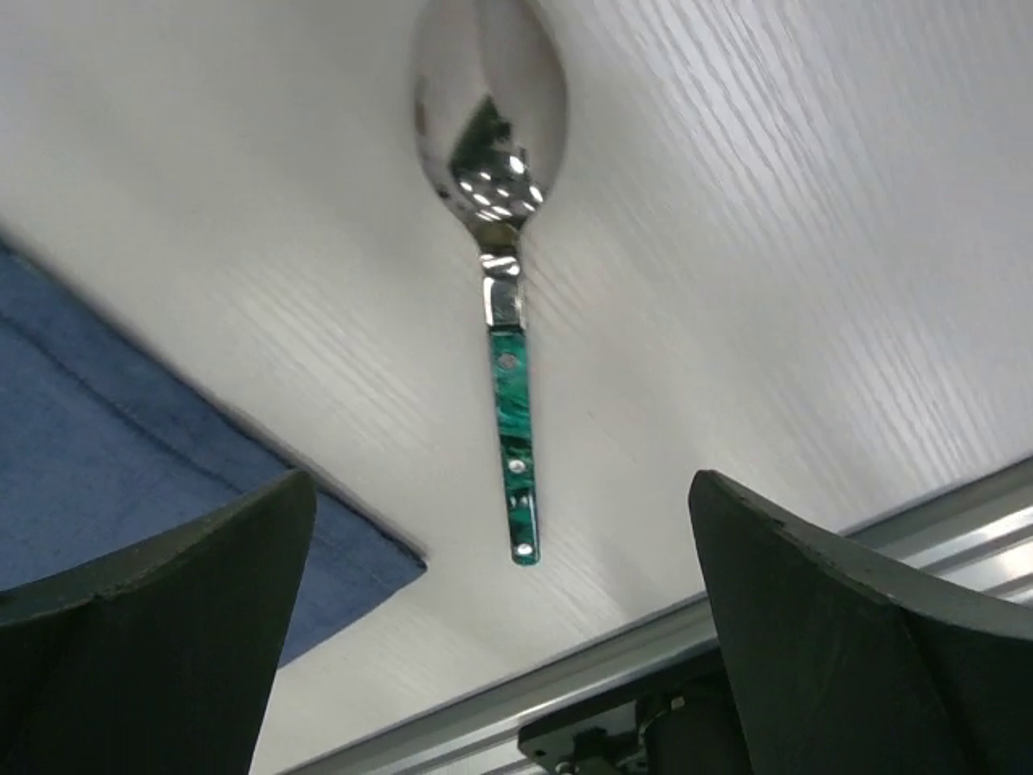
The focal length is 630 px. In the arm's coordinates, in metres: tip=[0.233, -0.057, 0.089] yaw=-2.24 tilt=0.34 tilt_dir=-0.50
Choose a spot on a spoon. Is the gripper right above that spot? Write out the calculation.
Spoon: at (489, 87)
Going straight down, the gripper lands at: (515, 345)
Gap right in the image ≈ -0.008 m
Gap up in the image ≈ 0.076 m
Image right, in the arm's axes = (cos(yaw), sin(yaw)) = (cos(-2.24), sin(-2.24)) = (-0.620, -0.784)
Image up, in the arm's axes = (-sin(yaw), cos(yaw)) = (0.784, -0.620)
Move = gap right × image right + gap up × image up = -0.008 × (-0.620, -0.784) + 0.076 × (0.784, -0.620) = (0.065, -0.041) m
Target = tip + move = (0.233, -0.057) + (0.065, -0.041) = (0.298, -0.098) m
Length of the move = √(0.065² + (-0.041)²) = 0.077 m
Lined up (within 0.02 m)? 0.077 ≥ 0.02, so no
